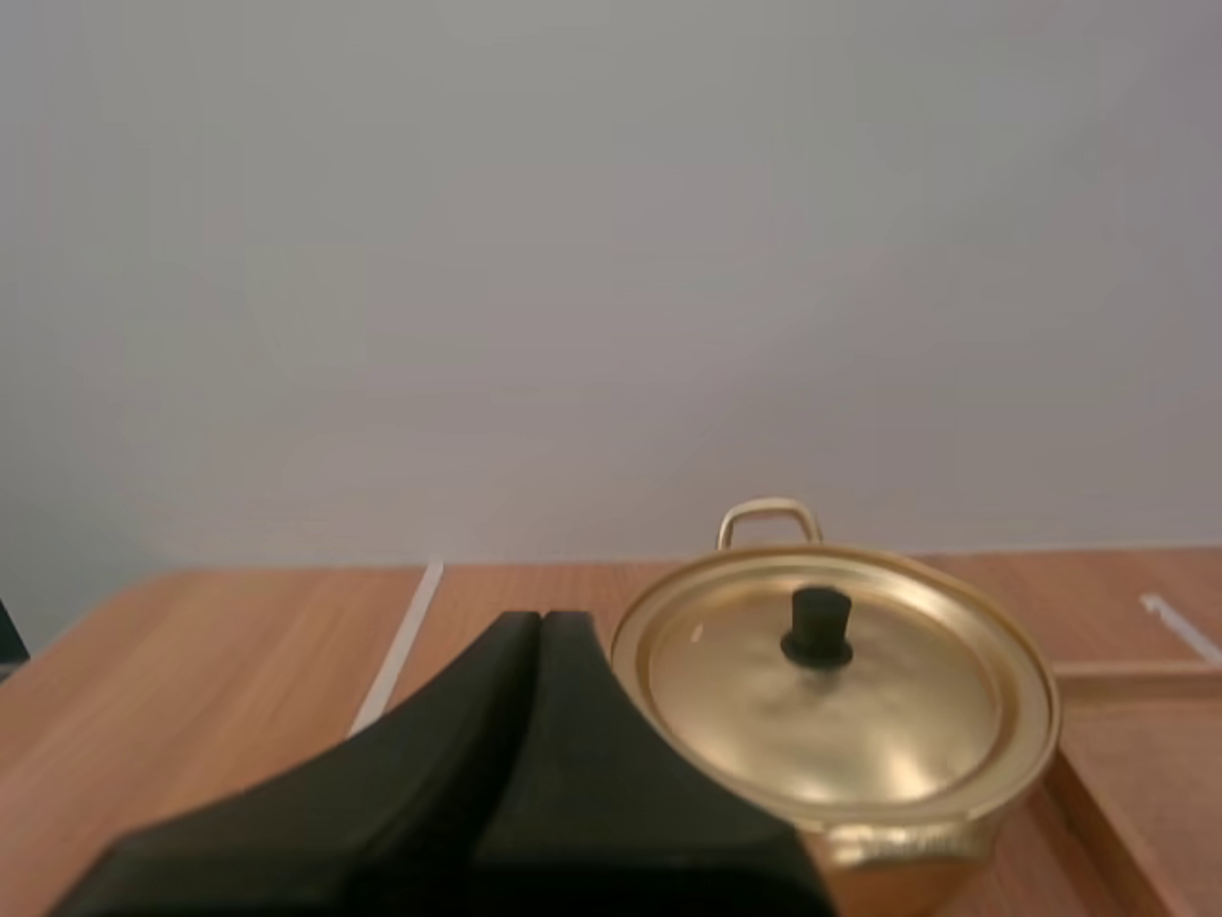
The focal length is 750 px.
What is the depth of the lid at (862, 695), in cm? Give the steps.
Actual size ~ 16.6 cm
Edge pixels: (656, 586), (1029, 783)
Size in pixels = sqrt((1029 - 656)**2 + (783 - 586)**2) = 422 px
Distance = focal length * actual size / size in pixels = 750 * 16.6 / 422 = 29.5 cm
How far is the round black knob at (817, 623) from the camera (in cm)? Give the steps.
Actual size ~ 3.0 cm
Edge pixels: (817, 587), (817, 667)
Size in pixels = 667 - 587 = 80 px
Distance = focal length * actual size / size in pixels = 750 * 3.0 / 80 = 28.1 cm
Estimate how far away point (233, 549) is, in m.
0.517
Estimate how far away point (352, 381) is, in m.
0.461
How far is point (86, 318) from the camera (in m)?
0.447
